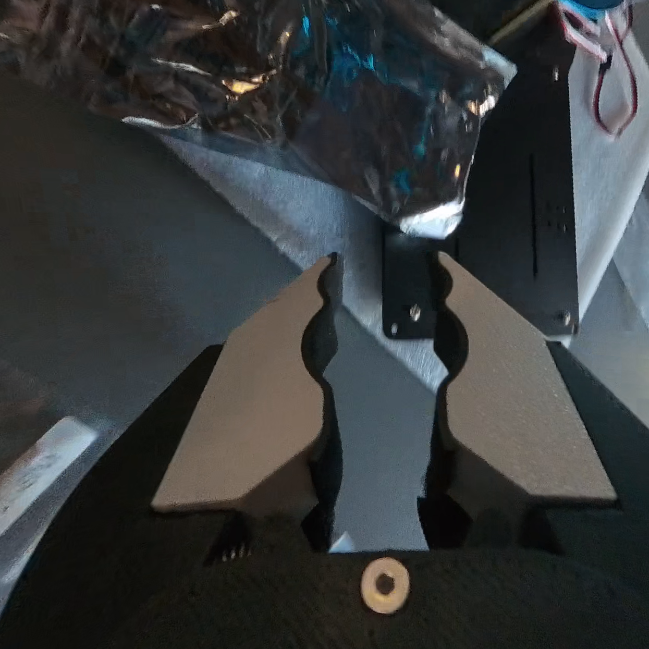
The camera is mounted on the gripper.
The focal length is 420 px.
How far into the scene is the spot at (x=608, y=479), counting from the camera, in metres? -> 0.061
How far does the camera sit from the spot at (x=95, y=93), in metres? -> 0.117
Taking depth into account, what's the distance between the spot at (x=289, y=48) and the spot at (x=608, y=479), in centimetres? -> 13.2
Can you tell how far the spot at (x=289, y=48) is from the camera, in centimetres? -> 12.0
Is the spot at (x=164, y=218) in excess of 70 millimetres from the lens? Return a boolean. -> true
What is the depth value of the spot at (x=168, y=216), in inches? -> 5.5
